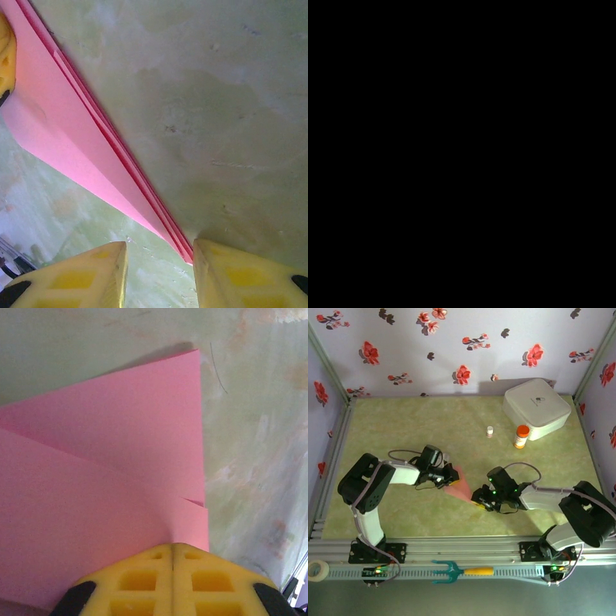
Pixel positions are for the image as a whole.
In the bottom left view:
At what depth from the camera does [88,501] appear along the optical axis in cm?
6.2

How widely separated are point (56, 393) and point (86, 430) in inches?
0.40

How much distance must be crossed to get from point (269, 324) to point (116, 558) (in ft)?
0.35

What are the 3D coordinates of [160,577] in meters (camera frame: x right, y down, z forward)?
(0.002, 0.031, 0.067)

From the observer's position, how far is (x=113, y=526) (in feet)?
0.23

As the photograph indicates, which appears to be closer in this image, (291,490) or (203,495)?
(203,495)

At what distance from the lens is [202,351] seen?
7.5 centimetres

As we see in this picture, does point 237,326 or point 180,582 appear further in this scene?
point 237,326

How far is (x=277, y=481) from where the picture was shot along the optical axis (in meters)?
0.18

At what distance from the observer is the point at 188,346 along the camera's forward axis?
0.07 meters

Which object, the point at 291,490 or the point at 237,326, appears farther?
the point at 291,490

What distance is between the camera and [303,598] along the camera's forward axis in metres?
0.67

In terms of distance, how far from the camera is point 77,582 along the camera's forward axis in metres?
0.07

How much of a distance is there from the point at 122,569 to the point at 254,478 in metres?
0.10

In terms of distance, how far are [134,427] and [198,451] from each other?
31 millimetres

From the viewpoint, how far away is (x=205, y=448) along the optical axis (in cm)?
9.3

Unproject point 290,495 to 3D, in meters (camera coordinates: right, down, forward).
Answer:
(0.127, 0.031, 0.225)

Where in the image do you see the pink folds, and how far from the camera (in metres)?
(93, 468), 0.060 metres
